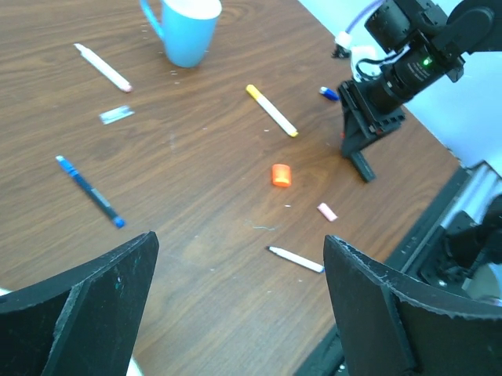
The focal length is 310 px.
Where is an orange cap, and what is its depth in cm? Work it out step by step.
Location: (281, 171)
Edges: (281, 164), (281, 186)
Size in the image = 186 - 164 = 22 px
True size ~ 3.4 cm
Distance from the camera = focal length * true size / size in the image = 310 * 3.4 / 22 = 47.9 cm
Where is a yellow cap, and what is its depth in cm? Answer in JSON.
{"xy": [253, 92], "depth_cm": 53.9}
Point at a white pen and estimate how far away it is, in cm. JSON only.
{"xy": [95, 60], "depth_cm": 45.9}
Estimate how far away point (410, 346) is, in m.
0.07
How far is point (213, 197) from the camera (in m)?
0.43
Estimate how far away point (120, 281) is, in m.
0.10
